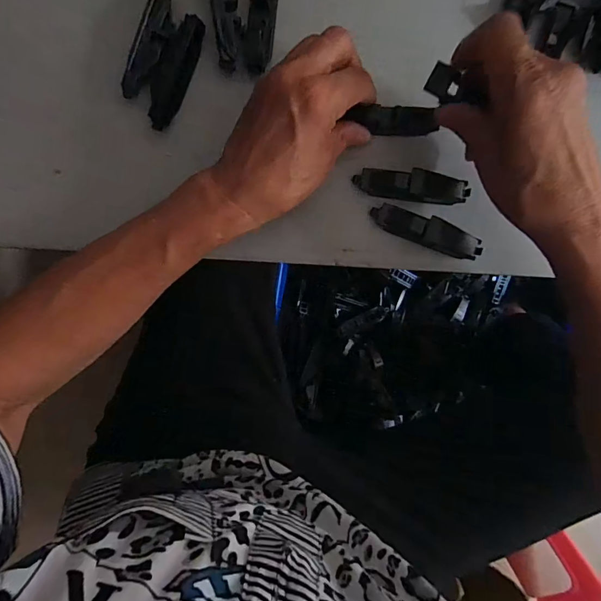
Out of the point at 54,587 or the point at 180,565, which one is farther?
the point at 180,565

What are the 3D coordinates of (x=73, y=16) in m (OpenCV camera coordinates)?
(-0.162, -0.205, 0.292)

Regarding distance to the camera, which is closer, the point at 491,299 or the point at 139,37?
the point at 139,37

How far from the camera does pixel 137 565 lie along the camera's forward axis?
21.1cm

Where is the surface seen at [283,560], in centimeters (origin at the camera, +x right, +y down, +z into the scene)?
(-0.9, 14.3, 23.9)

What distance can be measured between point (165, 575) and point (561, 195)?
0.28 m

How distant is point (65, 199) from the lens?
312 mm

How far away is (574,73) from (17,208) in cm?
36.8

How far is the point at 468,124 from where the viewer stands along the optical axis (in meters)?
0.24

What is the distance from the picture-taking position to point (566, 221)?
213 mm

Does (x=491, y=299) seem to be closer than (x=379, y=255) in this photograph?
No

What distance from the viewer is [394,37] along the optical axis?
29.5 centimetres

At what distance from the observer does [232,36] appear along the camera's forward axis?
286 millimetres

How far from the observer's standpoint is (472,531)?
1.570ft

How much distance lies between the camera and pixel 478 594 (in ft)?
1.72

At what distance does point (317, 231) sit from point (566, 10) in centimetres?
23.9

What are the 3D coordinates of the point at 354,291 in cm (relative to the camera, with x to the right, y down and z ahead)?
(7.7, -1.5, 57.9)

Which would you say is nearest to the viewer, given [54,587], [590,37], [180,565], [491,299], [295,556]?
[54,587]

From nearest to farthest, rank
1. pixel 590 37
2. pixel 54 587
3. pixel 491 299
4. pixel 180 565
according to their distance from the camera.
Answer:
1. pixel 54 587
2. pixel 180 565
3. pixel 590 37
4. pixel 491 299

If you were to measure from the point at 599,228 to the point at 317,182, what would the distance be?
6.32 inches

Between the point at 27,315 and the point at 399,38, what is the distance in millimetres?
315

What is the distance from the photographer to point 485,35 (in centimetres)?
21.4

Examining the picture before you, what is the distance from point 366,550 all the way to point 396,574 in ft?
0.09
